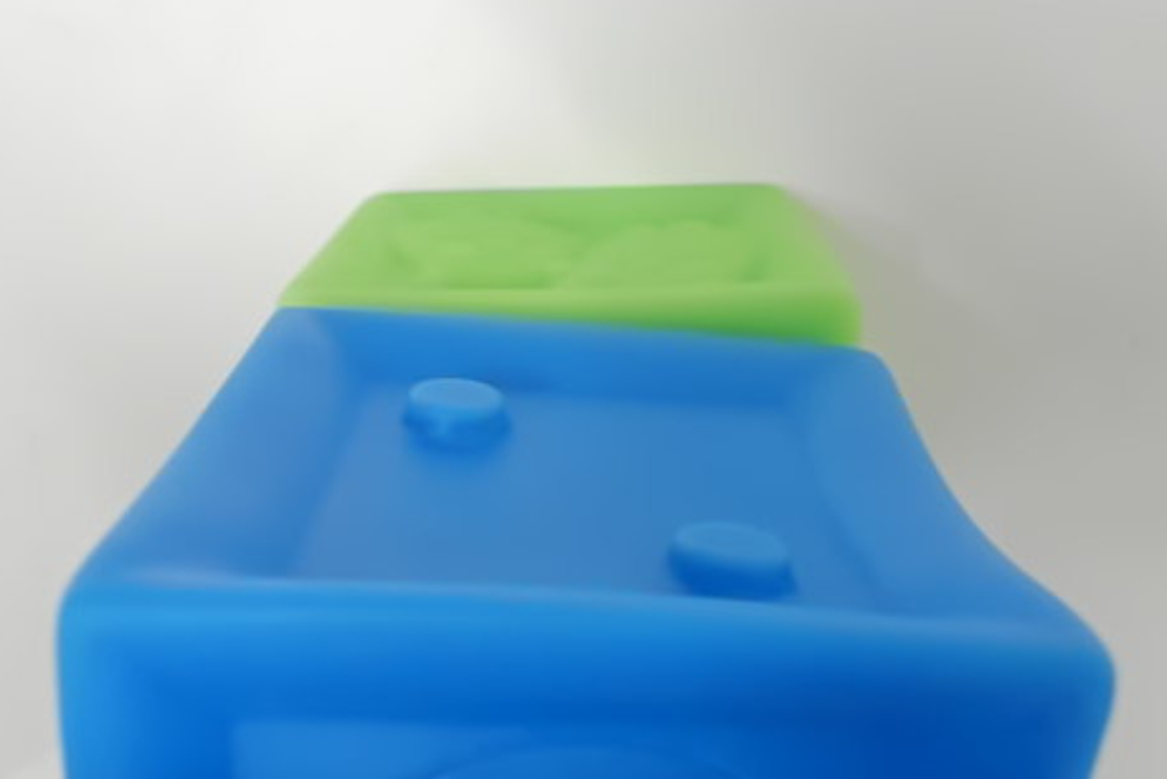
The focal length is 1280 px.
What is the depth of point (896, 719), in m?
0.07
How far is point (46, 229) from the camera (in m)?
0.17
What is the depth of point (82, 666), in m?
0.07
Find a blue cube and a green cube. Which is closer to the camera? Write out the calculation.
Blue cube: pixel (584, 612), depth ≈ 6.9 cm
Green cube: pixel (584, 262), depth ≈ 13.3 cm
Compare the depths: 6.9 < 13.3
Closer: blue cube
